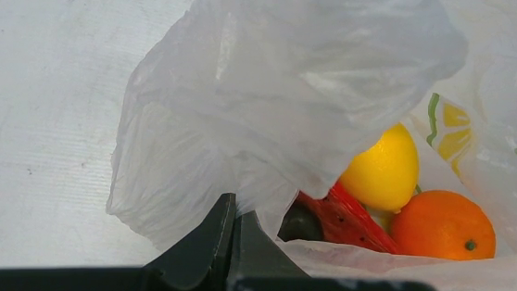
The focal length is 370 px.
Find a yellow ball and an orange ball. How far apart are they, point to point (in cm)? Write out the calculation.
Yellow ball: at (381, 177), depth ~ 27.1 cm
Orange ball: at (452, 228), depth ~ 28.7 cm
Offset across the image ~ 7.5 cm
Depth offset = 28.7 - 27.1 = 1.6 cm
Total distance = sqrt(offset across the image**2 + depth offset**2) = sqrt(7.5**2 + 1.6**2) = 7.7 cm
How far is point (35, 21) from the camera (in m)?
0.29
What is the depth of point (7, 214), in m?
0.26
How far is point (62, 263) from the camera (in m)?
0.27
